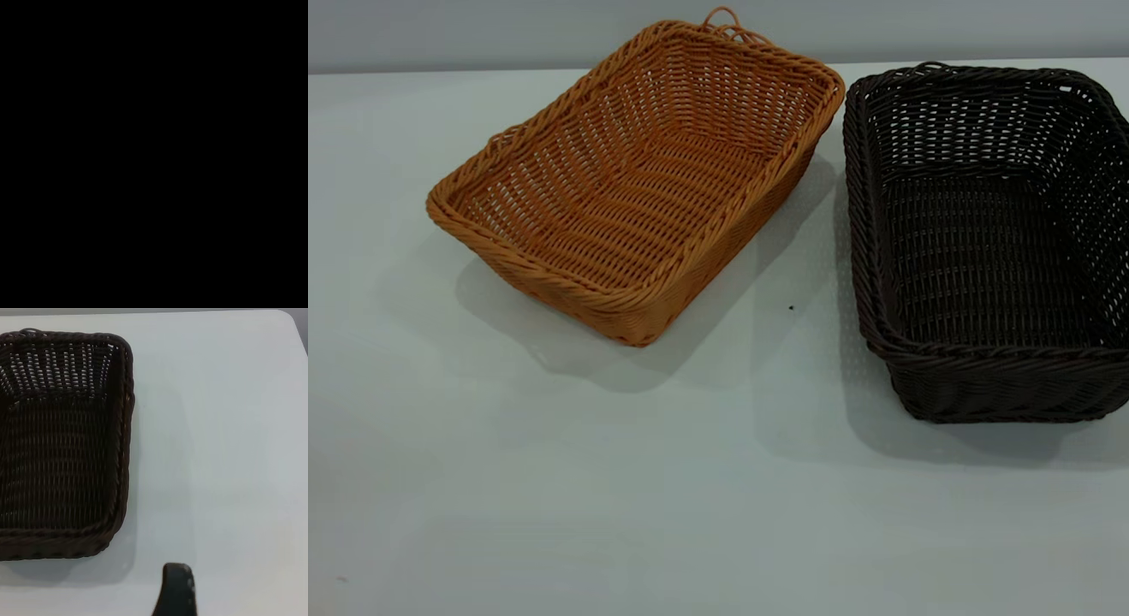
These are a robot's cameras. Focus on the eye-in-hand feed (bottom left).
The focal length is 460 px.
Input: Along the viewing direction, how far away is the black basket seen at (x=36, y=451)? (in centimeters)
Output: 58.4 cm.
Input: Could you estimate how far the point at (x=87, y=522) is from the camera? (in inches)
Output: 20.7 in.
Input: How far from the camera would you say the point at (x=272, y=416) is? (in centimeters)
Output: 63.4 cm.
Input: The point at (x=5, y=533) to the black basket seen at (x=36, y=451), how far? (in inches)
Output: 7.5 in.
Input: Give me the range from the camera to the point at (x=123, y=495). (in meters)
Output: 0.438 m.
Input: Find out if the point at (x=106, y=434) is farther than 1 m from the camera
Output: No.
